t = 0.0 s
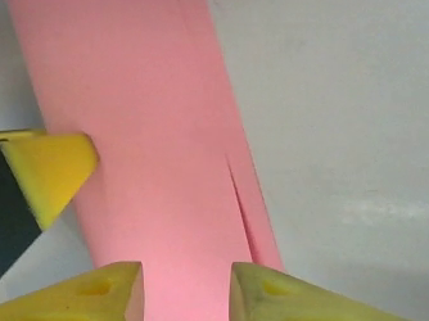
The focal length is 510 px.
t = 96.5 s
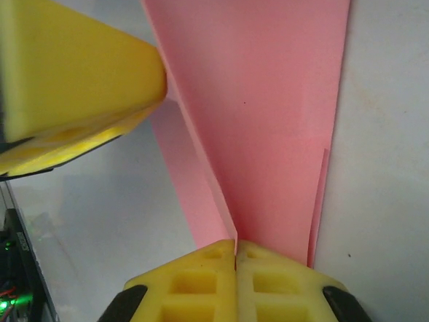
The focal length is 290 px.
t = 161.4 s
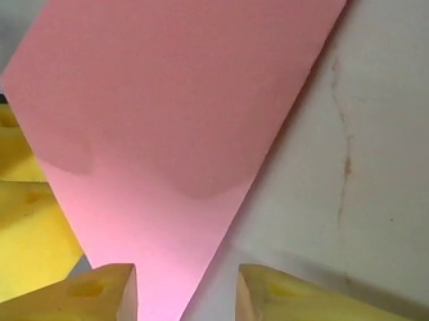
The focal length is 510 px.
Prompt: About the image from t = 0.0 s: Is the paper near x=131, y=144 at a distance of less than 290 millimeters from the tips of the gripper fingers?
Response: yes

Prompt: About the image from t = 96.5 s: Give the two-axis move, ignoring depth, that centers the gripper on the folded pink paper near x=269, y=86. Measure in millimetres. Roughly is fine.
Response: 11 millimeters right, then 49 millimeters up

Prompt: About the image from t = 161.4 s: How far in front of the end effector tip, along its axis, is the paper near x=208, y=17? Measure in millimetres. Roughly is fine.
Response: 22 millimeters

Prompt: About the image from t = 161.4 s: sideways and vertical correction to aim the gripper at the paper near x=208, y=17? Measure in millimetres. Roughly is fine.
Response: 4 millimeters right, then 45 millimeters up

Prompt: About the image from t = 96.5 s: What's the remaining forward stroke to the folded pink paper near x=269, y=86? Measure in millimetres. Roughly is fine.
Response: 27 millimeters

